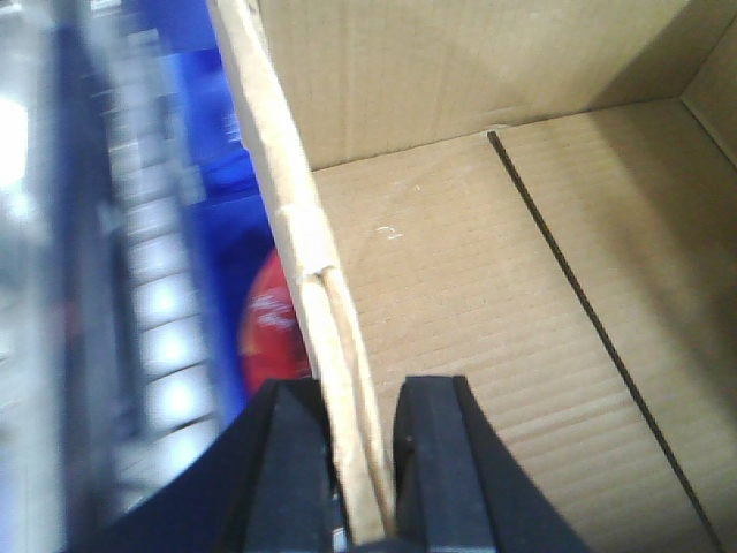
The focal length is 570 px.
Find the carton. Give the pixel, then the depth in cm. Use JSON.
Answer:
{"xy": [484, 300], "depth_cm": 32.2}

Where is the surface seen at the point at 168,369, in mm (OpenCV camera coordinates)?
(-119, 75, 363)

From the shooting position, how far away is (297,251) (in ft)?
0.344

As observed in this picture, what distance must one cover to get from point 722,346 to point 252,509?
1.074 feet

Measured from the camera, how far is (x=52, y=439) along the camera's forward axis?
12.35 inches

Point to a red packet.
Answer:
[271,324]

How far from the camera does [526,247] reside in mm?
339

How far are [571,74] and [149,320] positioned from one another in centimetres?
31.2

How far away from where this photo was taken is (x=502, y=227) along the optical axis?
0.344 meters

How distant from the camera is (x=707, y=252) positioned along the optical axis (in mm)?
344

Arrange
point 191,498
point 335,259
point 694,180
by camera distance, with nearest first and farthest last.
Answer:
1. point 191,498
2. point 335,259
3. point 694,180

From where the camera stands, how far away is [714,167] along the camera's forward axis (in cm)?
37.4

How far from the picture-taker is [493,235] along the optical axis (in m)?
0.341

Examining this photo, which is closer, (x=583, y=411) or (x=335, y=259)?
(x=335, y=259)

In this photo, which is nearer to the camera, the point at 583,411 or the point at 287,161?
the point at 287,161

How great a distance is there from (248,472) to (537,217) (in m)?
0.302

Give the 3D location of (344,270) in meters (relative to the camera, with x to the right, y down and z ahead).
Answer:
(-0.006, 0.011, 0.324)

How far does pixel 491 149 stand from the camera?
37.2cm

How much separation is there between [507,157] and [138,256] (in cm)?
26.8
